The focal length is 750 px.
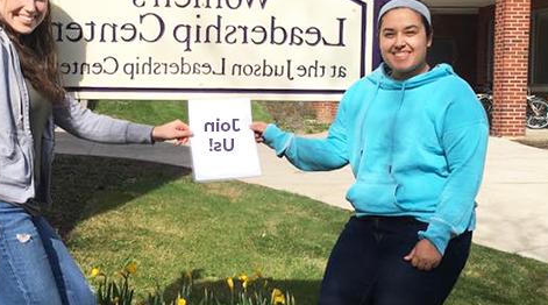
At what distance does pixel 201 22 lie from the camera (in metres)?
3.32

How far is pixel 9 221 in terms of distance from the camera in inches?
93.0

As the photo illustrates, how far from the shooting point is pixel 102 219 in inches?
284

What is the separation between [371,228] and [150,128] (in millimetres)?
975

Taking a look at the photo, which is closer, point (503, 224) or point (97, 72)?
point (97, 72)

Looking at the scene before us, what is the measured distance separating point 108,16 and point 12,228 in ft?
4.03

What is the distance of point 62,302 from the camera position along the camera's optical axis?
2576 millimetres

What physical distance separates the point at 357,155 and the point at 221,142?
582mm

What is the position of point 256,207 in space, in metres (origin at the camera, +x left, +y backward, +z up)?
(0.19, -8.00, -0.59)

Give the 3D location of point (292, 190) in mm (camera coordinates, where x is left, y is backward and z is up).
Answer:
(-224, -9325, -468)

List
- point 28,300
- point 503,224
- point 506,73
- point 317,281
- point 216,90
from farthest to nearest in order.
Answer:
point 506,73 > point 503,224 > point 317,281 > point 216,90 > point 28,300

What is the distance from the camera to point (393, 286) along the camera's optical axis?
259 cm

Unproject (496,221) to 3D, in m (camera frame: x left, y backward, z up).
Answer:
(-2.24, -7.82, -0.71)

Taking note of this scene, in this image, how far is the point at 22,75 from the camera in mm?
2472

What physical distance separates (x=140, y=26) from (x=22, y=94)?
38.3 inches

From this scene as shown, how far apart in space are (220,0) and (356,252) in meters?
1.30

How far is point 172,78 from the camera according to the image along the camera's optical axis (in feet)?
10.9

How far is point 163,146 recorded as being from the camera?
13.9 m

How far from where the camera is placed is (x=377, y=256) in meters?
2.70

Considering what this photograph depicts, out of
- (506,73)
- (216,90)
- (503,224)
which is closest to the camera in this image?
(216,90)

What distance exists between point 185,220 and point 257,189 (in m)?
1.99

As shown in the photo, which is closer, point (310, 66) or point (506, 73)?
point (310, 66)

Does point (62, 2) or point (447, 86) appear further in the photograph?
point (62, 2)
